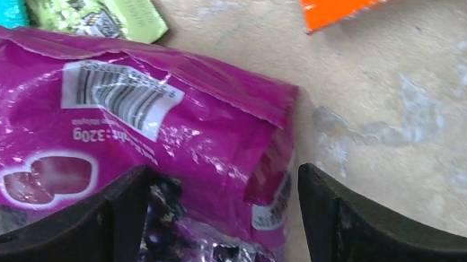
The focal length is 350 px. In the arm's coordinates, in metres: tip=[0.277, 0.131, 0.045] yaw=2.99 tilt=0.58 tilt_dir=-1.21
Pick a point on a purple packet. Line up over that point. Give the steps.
Purple packet: at (157, 128)
Going straight down, the gripper lands at: (223, 170)
Offset right in the image ≈ -0.015 m
Offset up in the image ≈ 0.027 m
Image right, in the arm's axes = (cos(yaw), sin(yaw)) = (cos(2.99), sin(2.99)) = (-0.989, 0.151)
Image up, in the arm's axes = (-sin(yaw), cos(yaw)) = (-0.151, -0.989)
Move = offset right · image right + offset up · image up = -0.015 · (-0.989, 0.151) + 0.027 · (-0.151, -0.989) = (0.011, -0.029) m
Goal = tip + move = (0.277, 0.131) + (0.011, -0.029) = (0.288, 0.102) m
Length of the move = √(0.011² + (-0.029)²) = 0.031 m
Lined up before the move (within 0.02 m)? 0.031 ≥ 0.02, so no
